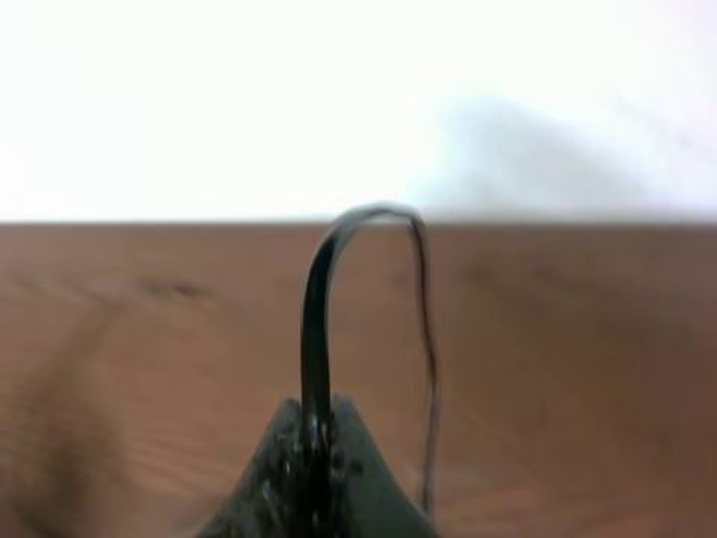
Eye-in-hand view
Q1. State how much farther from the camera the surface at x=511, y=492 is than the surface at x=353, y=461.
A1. 40.0 centimetres

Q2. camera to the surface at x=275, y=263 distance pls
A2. 62.7 centimetres

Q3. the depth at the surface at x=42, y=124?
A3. 57.5 centimetres

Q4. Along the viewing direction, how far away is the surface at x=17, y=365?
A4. 58.1 centimetres

